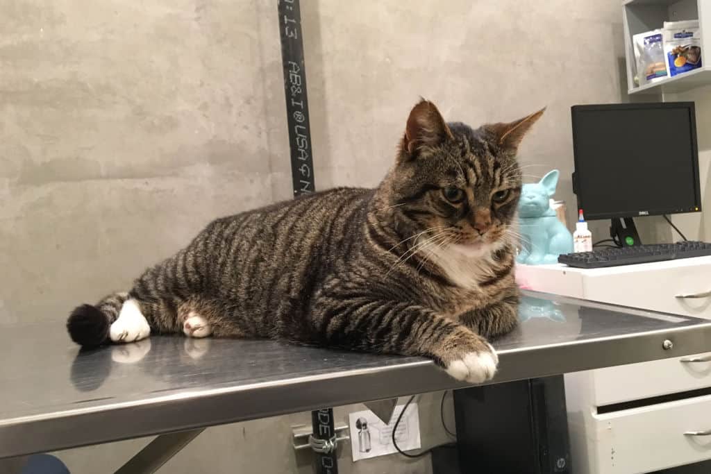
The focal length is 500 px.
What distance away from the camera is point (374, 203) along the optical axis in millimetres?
1050

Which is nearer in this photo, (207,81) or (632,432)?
(632,432)

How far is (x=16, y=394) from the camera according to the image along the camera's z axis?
70cm

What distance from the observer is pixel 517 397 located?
58.5 inches

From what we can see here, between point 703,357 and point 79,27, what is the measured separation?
218 cm

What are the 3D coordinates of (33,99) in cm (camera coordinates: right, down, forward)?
(-101, -43, 157)

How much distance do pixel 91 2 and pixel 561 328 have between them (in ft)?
5.57

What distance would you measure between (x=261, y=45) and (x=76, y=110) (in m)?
0.64

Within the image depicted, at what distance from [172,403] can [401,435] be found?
4.66 ft

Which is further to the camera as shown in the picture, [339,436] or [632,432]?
[339,436]

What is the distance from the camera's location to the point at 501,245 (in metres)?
1.00

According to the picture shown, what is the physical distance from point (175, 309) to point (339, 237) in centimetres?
45

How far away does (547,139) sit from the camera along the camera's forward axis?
81.7 inches

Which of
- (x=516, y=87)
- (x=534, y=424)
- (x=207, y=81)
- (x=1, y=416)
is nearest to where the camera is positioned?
(x=1, y=416)

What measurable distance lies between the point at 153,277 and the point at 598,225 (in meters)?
1.76

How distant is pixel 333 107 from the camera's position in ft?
6.01

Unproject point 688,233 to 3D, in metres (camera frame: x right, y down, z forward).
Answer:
(1.44, -0.02, 2.17)

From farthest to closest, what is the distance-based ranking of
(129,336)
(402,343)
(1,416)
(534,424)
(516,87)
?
(516,87) > (534,424) > (129,336) > (402,343) > (1,416)

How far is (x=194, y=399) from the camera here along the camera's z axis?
609mm

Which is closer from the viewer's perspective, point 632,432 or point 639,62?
point 632,432

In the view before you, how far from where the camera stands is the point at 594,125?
185 cm

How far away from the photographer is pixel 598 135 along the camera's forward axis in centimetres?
185

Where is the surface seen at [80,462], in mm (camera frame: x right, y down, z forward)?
(-868, 714, 1587)
